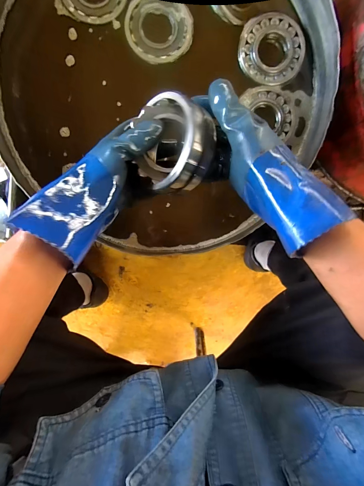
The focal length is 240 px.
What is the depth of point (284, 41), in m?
0.43
